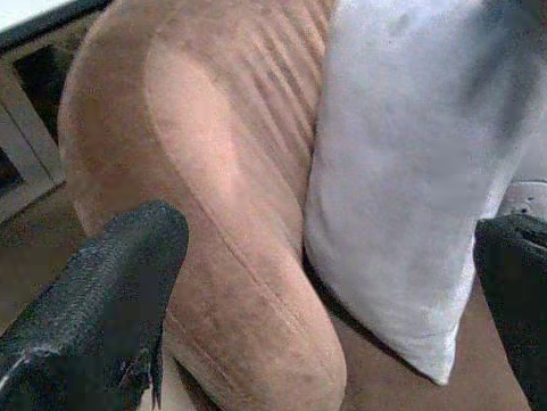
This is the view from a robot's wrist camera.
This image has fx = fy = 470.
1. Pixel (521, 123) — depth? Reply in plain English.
Somewhere near 36.1 centimeters.
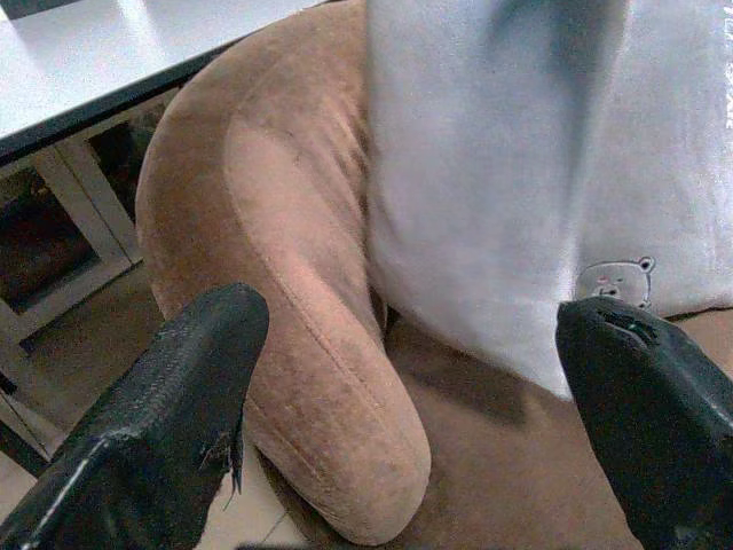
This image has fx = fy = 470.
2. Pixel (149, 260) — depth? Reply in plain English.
Somewhere near 38.6 centimeters.
